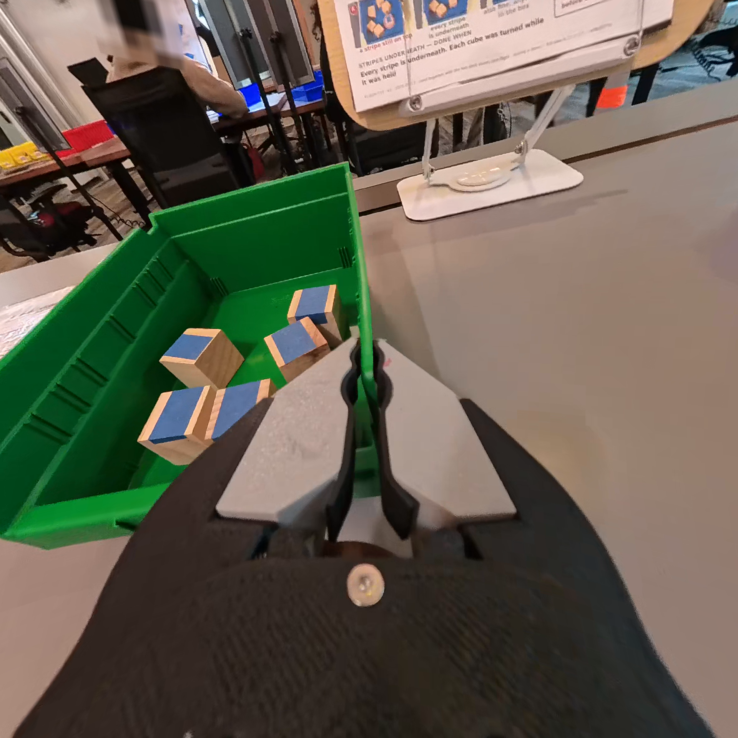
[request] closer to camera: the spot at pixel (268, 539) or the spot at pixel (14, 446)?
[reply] spot at pixel (268, 539)
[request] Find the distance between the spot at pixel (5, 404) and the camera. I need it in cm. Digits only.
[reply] 17.2
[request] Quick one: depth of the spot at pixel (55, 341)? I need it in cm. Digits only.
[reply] 20.5
